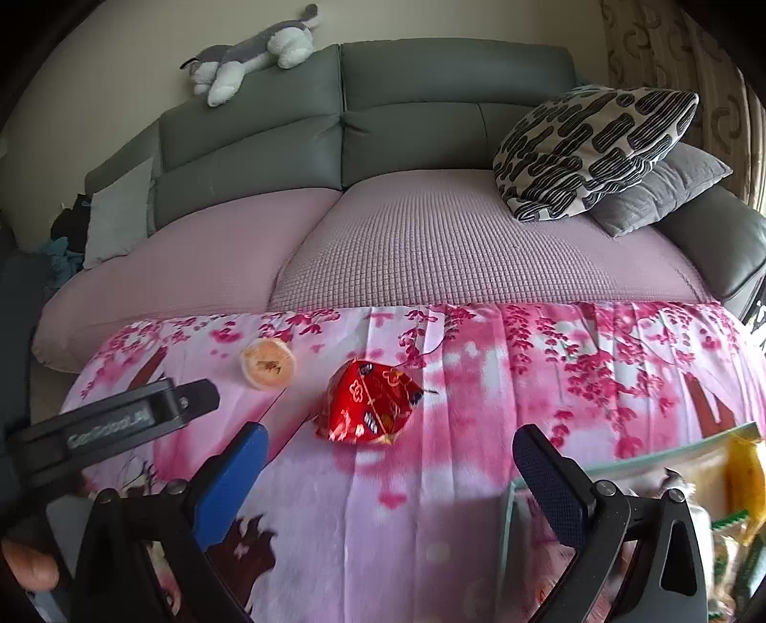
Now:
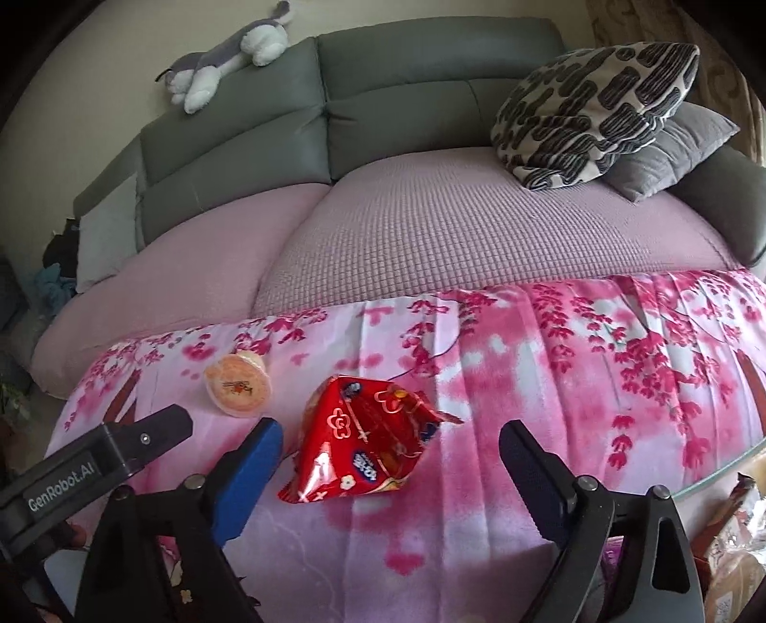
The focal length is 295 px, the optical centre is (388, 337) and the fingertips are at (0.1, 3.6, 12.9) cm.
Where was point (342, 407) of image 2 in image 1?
[359, 380]
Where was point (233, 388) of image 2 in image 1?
[265, 366]
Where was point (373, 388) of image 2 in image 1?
[381, 369]
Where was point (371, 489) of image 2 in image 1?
[374, 438]
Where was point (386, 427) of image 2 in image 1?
[387, 395]
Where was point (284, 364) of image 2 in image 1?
[304, 352]
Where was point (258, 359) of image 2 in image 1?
[284, 345]
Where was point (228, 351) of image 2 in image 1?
[254, 337]
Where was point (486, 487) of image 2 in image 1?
[453, 449]
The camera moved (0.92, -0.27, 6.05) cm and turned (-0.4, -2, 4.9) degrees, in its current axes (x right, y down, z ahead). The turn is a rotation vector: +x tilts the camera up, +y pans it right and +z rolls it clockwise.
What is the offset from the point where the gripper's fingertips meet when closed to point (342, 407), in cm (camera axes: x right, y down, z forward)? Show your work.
Match in image 1: (359, 380)
Lens distortion: small
Without the rotation = (359, 380) rotated by (0.4, 2, -4.9) degrees = (373, 380)
Parallax in x = 373 - 342 = 31 px
Pixels from centre = 373 - 388 = -15 px
Depth = (focal length * move right - pixels from centre * move ahead) / parallax = (295 * 0.92 - (-15) * 6.05) / 31 = (271.4 - (-90.75)) / 31 = 362.15 / 31 = 11.7 cm
Right of the camera = (x - centre x) * depth / focal length = (342 - 388) * 11.7 / 295 = -1.8 cm
Down from the camera = (y - centre y) * depth / focal length = (407 - 337) * 11.7 / 295 = 2.8 cm
From the fingertips = (right, down, depth) - fingertips = (-1.8, 2.8, 11.7) - (0.1, 3.6, 12.9) = (-1.9, -0.8, -1.2) cm
Would the fingertips close on that exact spot? maybe
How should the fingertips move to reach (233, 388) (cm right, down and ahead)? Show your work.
Match in image 1: (265, 366)
Lens distortion: too large to triangulate
Depth by eye: about 17.4 cm
Right of the camera: about -10.2 cm
Down from the camera: about 3.3 cm
From the fingertips = (right, down, depth) - fingertips = (-10.2, 3.3, 17.4) - (0.1, 3.6, 12.9) = (-10.3, -0.3, 4.5) cm
Would the fingertips close on that exact spot? no
